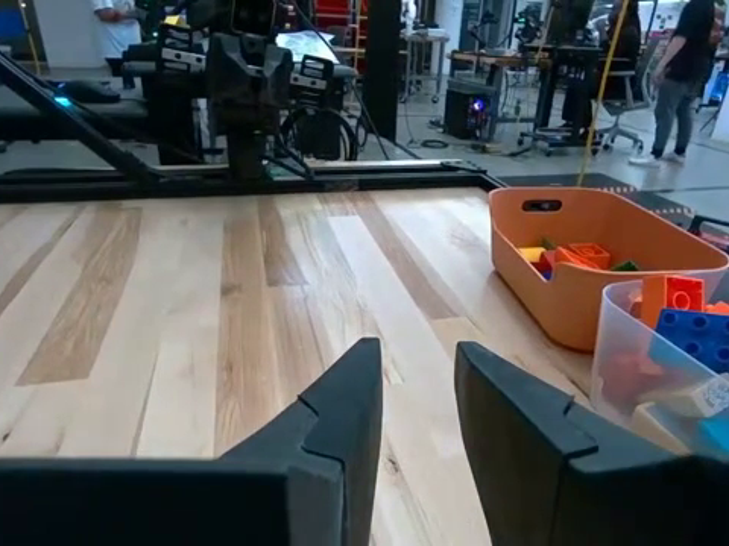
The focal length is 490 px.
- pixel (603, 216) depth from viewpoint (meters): 0.522
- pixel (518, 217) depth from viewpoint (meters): 0.534
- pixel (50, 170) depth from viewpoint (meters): 0.656
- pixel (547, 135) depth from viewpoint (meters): 3.760
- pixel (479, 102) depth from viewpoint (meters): 3.467
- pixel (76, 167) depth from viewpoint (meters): 0.682
